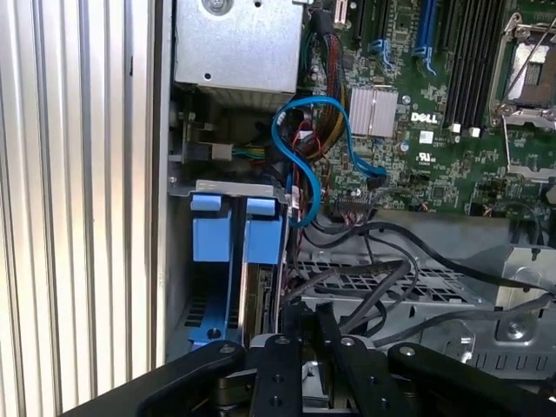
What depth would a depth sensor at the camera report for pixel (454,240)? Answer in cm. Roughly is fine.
About 37 cm
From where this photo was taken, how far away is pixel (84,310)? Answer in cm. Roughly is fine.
About 36 cm
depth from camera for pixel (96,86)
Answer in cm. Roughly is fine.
About 32 cm
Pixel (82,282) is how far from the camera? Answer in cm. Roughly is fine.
About 35 cm
